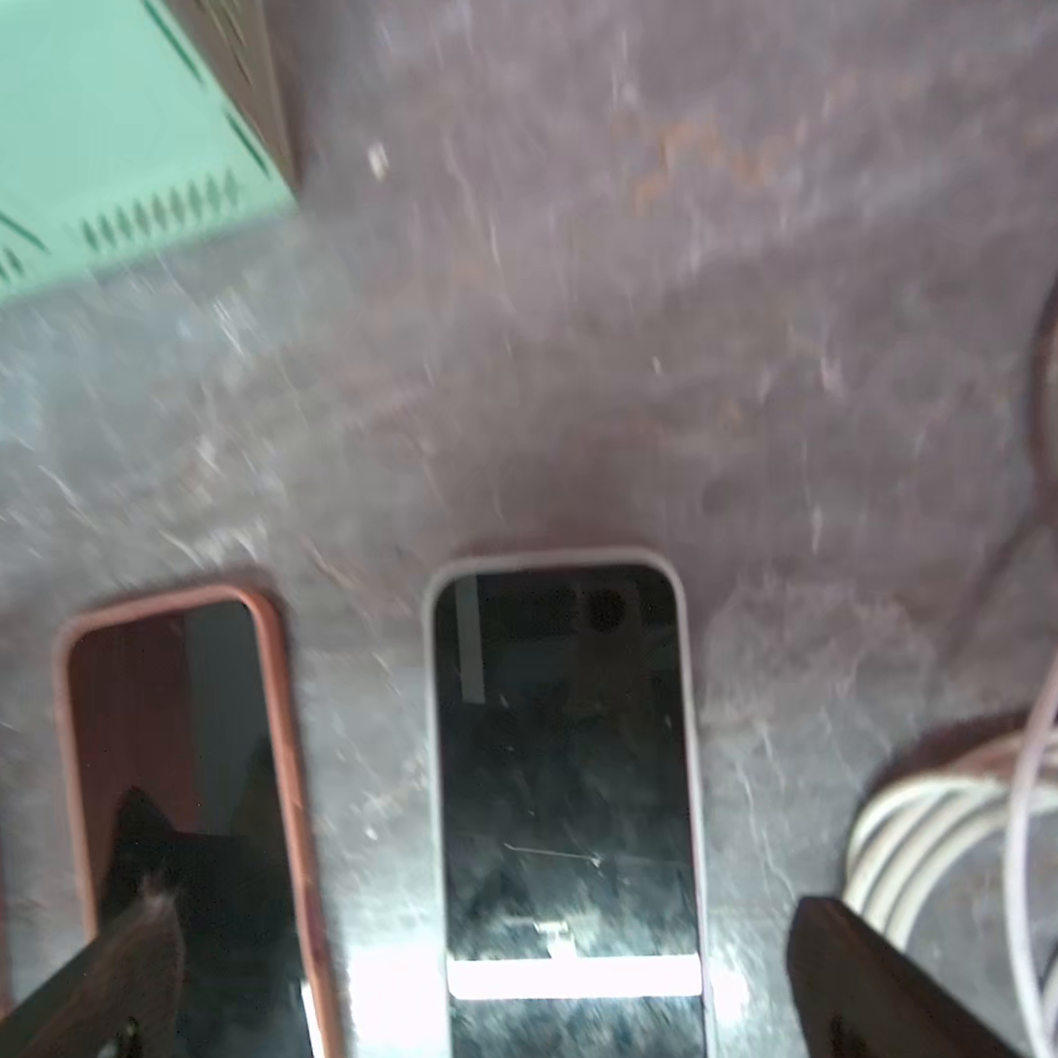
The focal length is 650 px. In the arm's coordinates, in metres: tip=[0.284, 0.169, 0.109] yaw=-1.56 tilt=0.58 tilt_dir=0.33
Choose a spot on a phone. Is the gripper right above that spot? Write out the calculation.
Phone: pixel (559, 696)
Where the gripper would land: (543, 789)
Gap right in the picture ≈ 0.004 m
Gap up in the picture ≈ 0.025 m
Picture right, in the arm's axes = (cos(yaw), sin(yaw)) = (cos(-1.56), sin(-1.56)) = (0.011, -1.000)
Picture up, in the arm's axes = (-sin(yaw), cos(yaw)) = (1.000, 0.011)
Move = gap right × picture right + gap up × picture up = 0.004 × (0.011, -1.000) + 0.025 × (1.000, 0.011) = (0.025, -0.004) m
Target = tip + move = (0.284, 0.169) + (0.025, -0.004) = (0.309, 0.165) m
Length of the move = √(0.025² + (-0.004)²) = 0.025 m
Lined up (within 0.02 m)? 0.025 ≥ 0.02, so no
